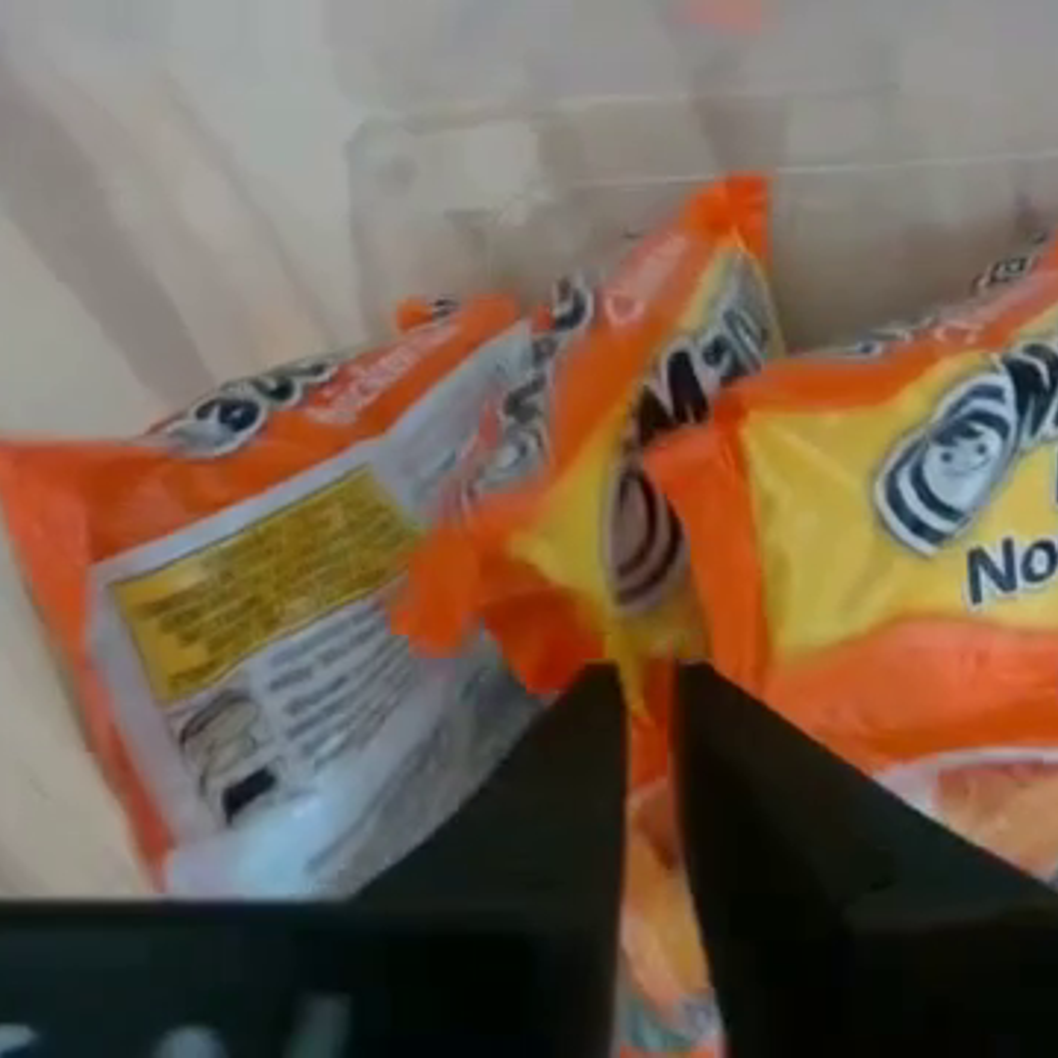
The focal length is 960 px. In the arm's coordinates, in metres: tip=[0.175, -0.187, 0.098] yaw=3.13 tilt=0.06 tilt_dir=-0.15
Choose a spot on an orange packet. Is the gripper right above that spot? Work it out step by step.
Orange packet: pixel (633, 636)
Going straight down, the gripper lands at: (643, 453)
Gap right in the image ≈ -0.003 m
Gap up in the image ≈ 0.005 m (measured parallel to the ground, though from here the point appears below the landing spot)
Image right, in the arm's axes = (cos(yaw), sin(yaw)) = (cos(3.13), sin(3.13)) = (-1.000, 0.012)
Image up, in the arm's axes = (-sin(yaw), cos(yaw)) = (-0.012, -1.000)
Move = gap right × image right + gap up × image up = -0.003 × (-1.000, 0.012) + 0.005 × (-0.012, -1.000) = (0.003, -0.005) m
Goal = tip + move = (0.175, -0.187) + (0.003, -0.005) = (0.178, -0.192) m
Length of the move = √(0.003² + (-0.005)²) = 0.006 m
Lined up (within 0.02 m)? 0.006 < 0.02, so yes
